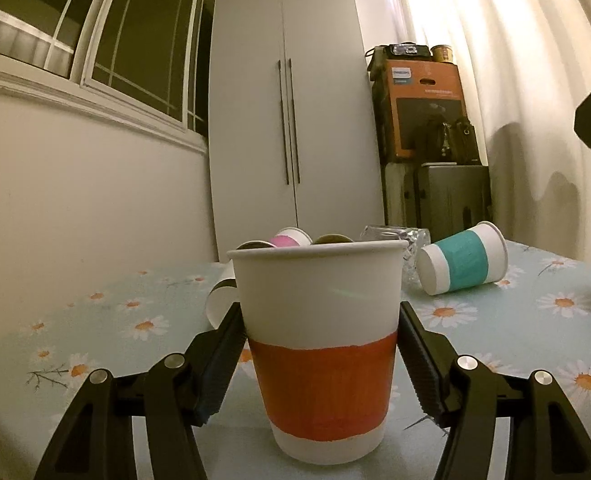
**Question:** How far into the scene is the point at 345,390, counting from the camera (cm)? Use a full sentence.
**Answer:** The distance between the lens and the point at 345,390 is 8.4 cm.

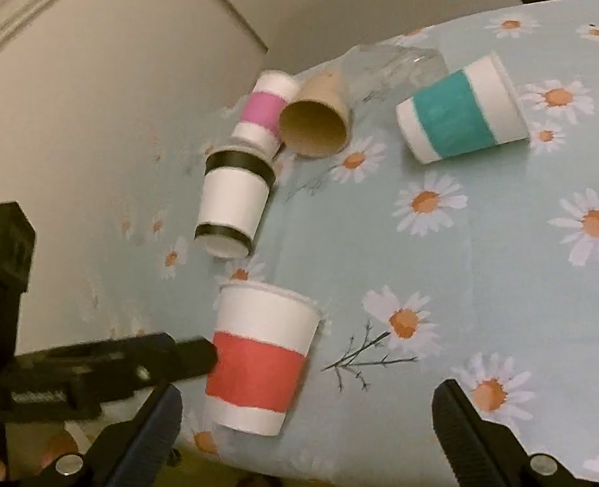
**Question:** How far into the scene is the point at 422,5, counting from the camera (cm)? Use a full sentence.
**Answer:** The distance between the lens and the point at 422,5 is 57.8 cm.

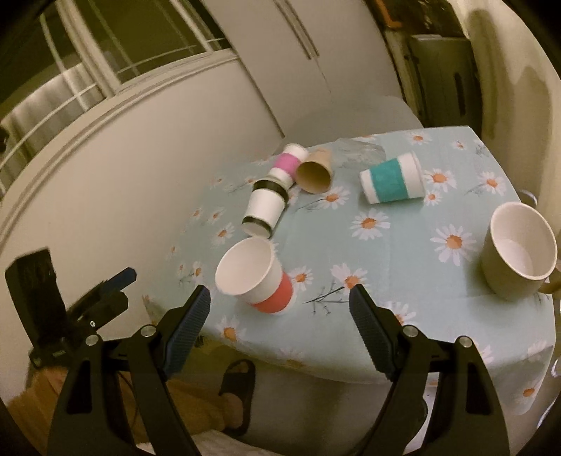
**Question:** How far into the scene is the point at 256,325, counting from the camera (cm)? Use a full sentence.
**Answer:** The distance between the lens and the point at 256,325 is 27.4 cm.

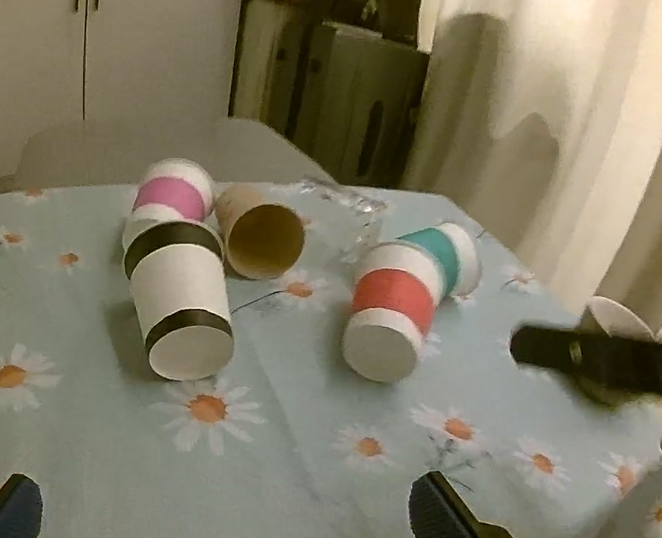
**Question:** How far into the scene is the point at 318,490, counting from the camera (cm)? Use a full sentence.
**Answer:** The distance between the lens and the point at 318,490 is 23.5 cm.

